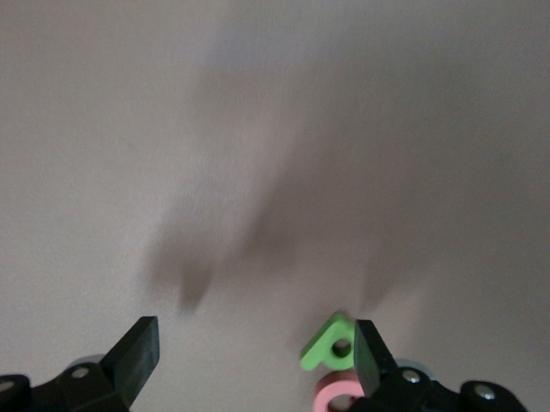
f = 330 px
How does the arm need to move the fingertips, in the gripper frame, to reach the pink letter near [329, 396]? Reply in plain English. Looks like 1.5 inches to the right, 1.5 inches down and 0.3 inches forward.
Is the gripper's aim off the green letter near [329, 343] by no more than 0.6 inches? No.
camera to the green letter near [329, 343] distance pls
Answer in a sentence. Its depth is about 6.6 inches.
